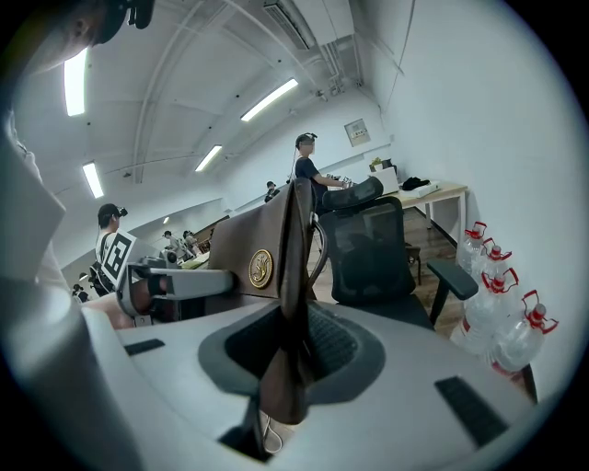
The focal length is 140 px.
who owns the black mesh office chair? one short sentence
I can't tell who owns the chair from the photo.
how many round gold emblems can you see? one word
One
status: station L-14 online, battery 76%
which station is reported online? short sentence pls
Station L-14 is reported online.
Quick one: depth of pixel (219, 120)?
2.3m
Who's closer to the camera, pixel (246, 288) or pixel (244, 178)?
pixel (246, 288)
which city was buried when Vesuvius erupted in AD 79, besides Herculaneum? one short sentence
Pompeii was buried by that eruption.
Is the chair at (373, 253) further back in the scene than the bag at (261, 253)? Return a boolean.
true
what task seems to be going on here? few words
Handling a brown leather bag
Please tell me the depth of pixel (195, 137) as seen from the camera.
2.5m
